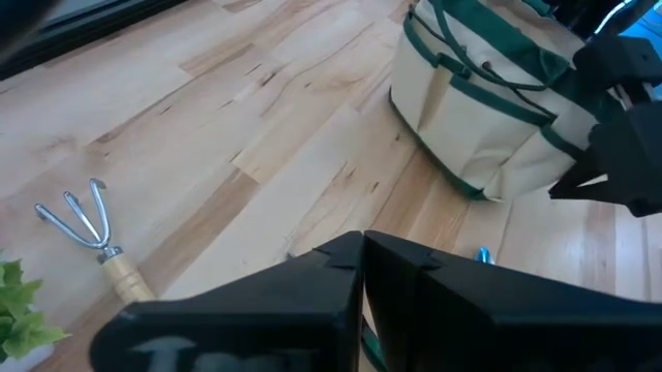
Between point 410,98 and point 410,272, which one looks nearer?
point 410,272

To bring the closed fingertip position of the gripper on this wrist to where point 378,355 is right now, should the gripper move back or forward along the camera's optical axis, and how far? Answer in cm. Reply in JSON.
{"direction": "forward", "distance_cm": 13.1}

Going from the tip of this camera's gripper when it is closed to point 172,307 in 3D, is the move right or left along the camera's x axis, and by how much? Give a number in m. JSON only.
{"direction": "left", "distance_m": 0.027}

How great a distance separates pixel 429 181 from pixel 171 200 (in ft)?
0.816

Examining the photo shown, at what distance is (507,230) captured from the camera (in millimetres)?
350

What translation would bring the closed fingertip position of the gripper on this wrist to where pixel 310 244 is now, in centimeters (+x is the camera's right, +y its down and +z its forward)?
(-2.9, 2.7, 17.0)

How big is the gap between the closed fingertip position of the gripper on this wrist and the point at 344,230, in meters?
0.186

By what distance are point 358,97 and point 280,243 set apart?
8.16 inches

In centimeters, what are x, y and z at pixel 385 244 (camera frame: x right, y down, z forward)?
(1.4, 1.4, 8.7)

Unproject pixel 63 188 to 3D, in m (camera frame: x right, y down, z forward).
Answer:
(-0.199, -0.001, 0.245)

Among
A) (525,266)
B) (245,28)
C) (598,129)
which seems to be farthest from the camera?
(245,28)

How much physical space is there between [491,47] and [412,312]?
29.2 cm

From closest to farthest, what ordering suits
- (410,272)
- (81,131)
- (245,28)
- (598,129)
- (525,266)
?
1. (410,272)
2. (598,129)
3. (81,131)
4. (525,266)
5. (245,28)

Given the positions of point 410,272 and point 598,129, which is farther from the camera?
point 598,129

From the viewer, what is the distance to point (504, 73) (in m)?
0.274

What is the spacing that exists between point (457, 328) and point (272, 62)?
386 mm

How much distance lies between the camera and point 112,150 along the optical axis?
271 millimetres

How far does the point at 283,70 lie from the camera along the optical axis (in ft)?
1.247

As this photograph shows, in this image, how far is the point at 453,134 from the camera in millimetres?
319

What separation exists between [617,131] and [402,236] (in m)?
0.176

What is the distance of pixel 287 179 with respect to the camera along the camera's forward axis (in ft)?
1.002

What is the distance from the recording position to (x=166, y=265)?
9.36 inches

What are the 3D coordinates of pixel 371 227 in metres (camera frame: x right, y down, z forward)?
(0.035, 0.035, 0.305)

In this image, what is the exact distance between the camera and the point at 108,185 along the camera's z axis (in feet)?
0.840

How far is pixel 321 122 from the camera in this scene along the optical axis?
35.5 cm

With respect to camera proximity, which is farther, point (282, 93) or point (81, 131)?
point (282, 93)

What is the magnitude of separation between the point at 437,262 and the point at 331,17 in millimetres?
475
